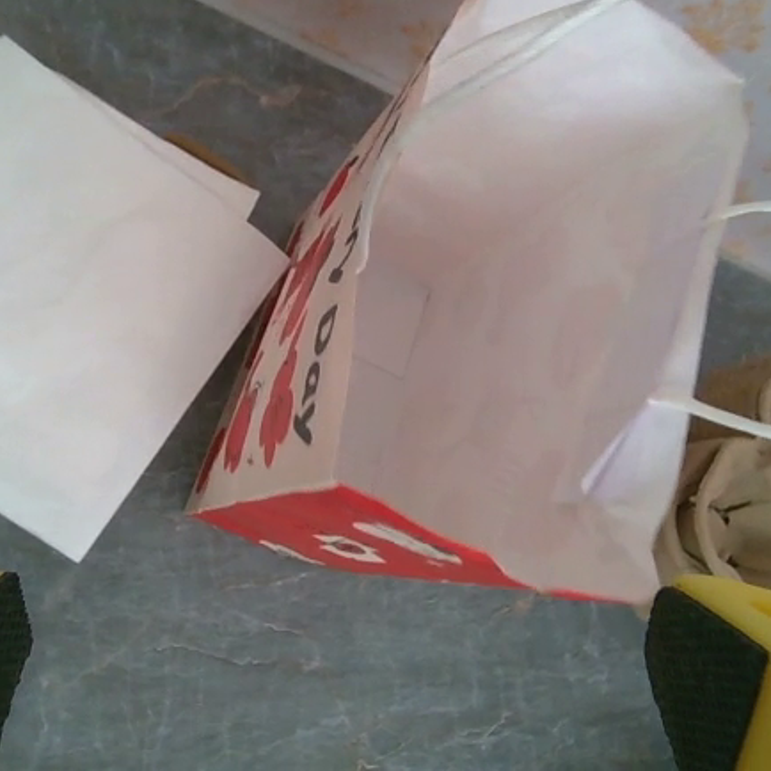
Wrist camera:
Q1. How far is the bag at (462,405) in front of your fingers, counting only the gripper's forward direction?
A. 269 mm
B. 505 mm
A1. A

Q2. For alignment with the bag at (462,405), is a rightward move of the end effector required?
A. Yes
B. No
A2. A

